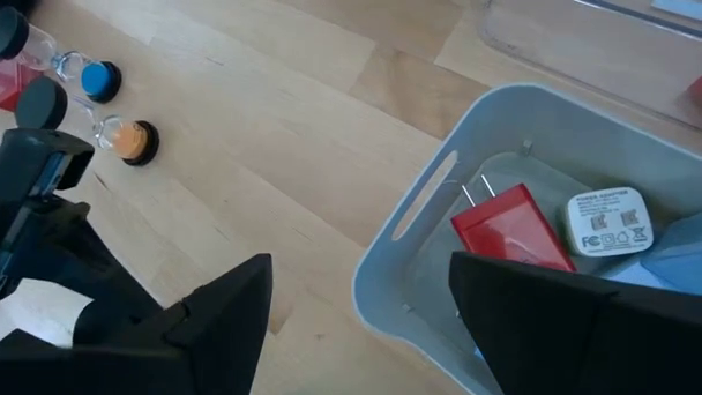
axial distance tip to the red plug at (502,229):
0.096 meters
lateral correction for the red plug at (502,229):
right
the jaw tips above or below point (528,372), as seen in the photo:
above
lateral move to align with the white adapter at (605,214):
right 0.124 meters
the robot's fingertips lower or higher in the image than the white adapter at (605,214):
lower
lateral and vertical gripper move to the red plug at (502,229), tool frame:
right 0.085 meters; down 0.029 meters
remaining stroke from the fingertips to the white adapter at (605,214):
0.074 meters
